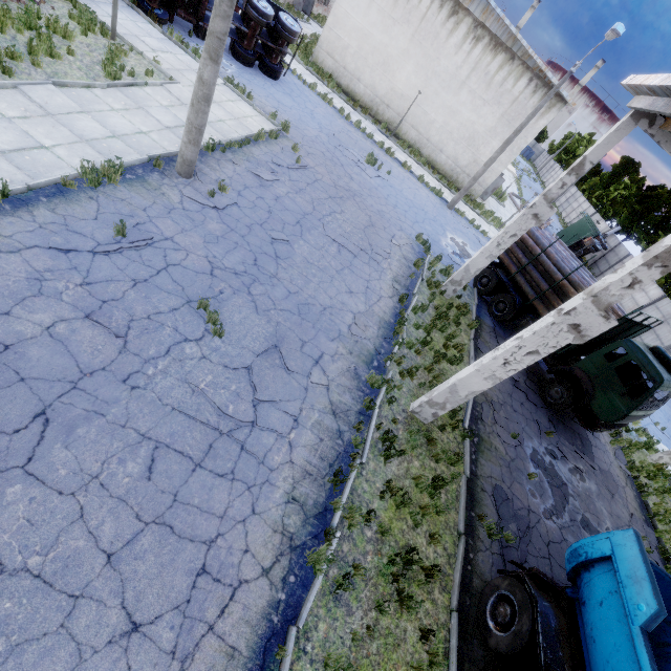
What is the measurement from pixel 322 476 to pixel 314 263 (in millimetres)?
6567

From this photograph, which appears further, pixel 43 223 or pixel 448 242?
pixel 448 242

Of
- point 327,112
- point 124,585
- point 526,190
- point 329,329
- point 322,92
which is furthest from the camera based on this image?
point 526,190

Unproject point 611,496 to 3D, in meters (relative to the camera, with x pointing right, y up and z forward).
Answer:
(9.96, -5.80, 12.10)

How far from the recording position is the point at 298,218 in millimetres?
11875

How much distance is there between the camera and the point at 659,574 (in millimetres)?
5688

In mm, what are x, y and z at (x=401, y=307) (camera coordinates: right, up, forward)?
(2348, 996, 12023)

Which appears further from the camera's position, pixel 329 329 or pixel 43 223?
pixel 329 329

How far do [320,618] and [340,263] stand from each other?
9.39 meters

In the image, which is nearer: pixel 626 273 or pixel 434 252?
pixel 626 273

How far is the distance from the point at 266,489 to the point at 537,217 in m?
12.0

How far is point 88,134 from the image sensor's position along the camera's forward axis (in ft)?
29.0

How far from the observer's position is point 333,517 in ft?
20.7

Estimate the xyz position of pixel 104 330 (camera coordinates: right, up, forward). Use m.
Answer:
(-4.24, 0.09, 6.15)

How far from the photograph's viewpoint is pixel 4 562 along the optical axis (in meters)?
4.00

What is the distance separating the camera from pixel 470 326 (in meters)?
13.9

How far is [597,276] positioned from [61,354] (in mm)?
44317

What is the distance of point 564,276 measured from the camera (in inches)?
520

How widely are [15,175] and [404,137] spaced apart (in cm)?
2536

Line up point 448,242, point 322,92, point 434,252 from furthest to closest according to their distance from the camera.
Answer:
point 322,92
point 448,242
point 434,252

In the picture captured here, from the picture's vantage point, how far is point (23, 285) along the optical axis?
19.3ft

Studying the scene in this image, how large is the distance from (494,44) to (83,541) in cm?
3027

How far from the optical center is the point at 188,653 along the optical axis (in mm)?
4352
